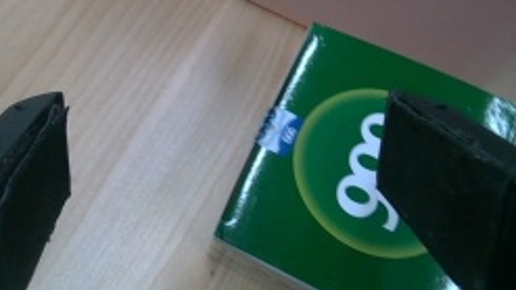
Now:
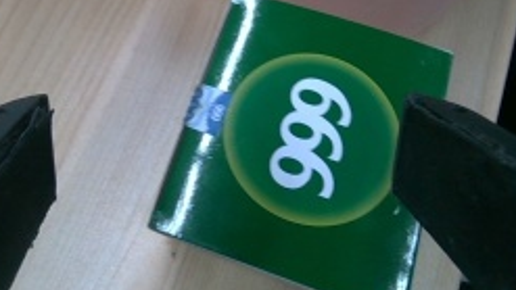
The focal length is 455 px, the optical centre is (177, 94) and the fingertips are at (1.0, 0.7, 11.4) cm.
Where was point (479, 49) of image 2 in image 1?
out of view
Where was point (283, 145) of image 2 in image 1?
[350, 173]
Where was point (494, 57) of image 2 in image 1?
out of view
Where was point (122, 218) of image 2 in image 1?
[165, 229]
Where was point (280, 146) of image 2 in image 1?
[347, 174]
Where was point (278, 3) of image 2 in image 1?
[352, 38]
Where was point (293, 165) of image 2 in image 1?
[359, 195]
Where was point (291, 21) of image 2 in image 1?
[364, 57]
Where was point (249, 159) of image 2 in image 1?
[317, 184]
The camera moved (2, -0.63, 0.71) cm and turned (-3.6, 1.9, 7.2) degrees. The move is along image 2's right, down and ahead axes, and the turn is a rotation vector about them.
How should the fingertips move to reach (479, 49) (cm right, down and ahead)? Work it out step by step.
Match in image 1: out of view, so can't triangulate
Estimated depth ≈ 22.9 cm
Right of the camera = (x − centre x) × depth / focal length = (479 − 177) × 22.9 / 455 = 15.2 cm
Down from the camera = (y − centre y) × depth / focal length = (49 − 94) × 22.9 / 455 = -2.3 cm
From the fingertips = (right, down, depth) − fingertips = (15.2, -2.3, 22.9) − (1.0, 0.7, 11.4) = (14.2, -3.0, 11.5) cm
Between the fingers? no
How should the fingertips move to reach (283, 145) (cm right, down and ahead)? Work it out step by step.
Match in image 1: (350, 173)
Lens distortion: small
Without the rotation = (350, 173) rotated by (3.6, -1.9, -7.2) degrees = (338, 122)
Shift in x = 338 − 283 = 55 px
Pixels from centre = 338 − 177 = 161 px
Depth = (focal length × move right − pixels from centre × move ahead) / shift = (455 × 2 − 161 × 0.71) / 55 = (910 − 114.31) / 55 = 795.69 / 55 = 14.5 cm
Right of the camera = (x − centre x) × depth / focal length = (283 − 177) × 14.5 / 455 = 3.4 cm
Down from the camera = (y − centre y) × depth / focal length = (145 − 94) × 14.5 / 455 = 1.6 cm
From the fingertips = (right, down, depth) − fingertips = (3.4, 1.6, 14.5) − (1.0, 0.7, 11.4) = (2.4, 0.9, 3.1) cm
Between the fingers? no
